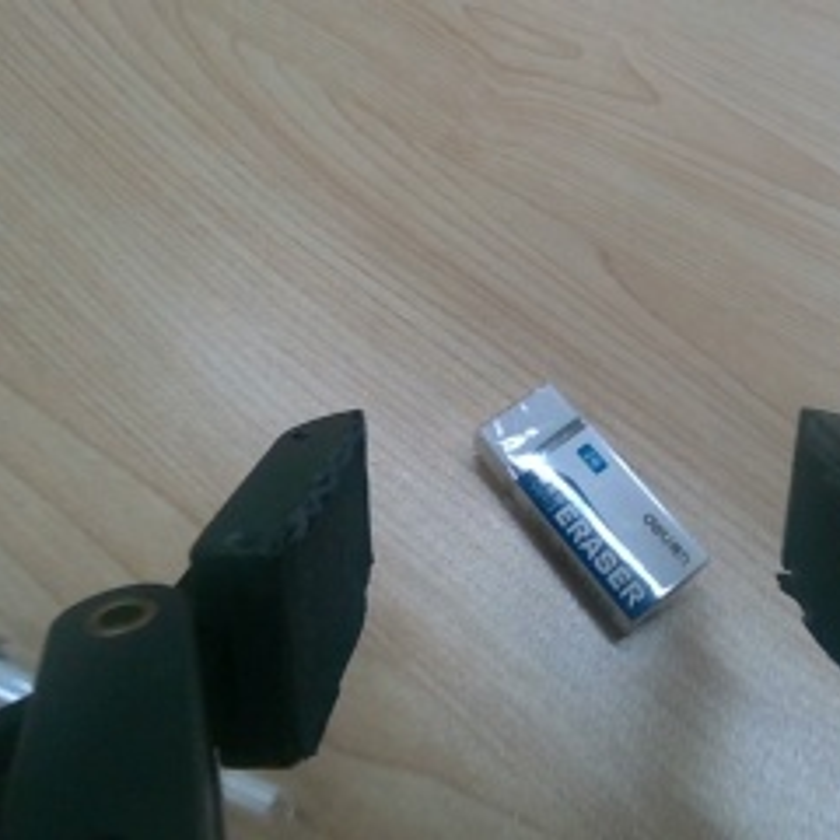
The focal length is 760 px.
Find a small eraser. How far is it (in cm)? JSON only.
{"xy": [635, 554], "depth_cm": 12.7}
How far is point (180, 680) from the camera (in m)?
0.058
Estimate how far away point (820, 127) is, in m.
0.189
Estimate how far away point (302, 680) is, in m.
0.072
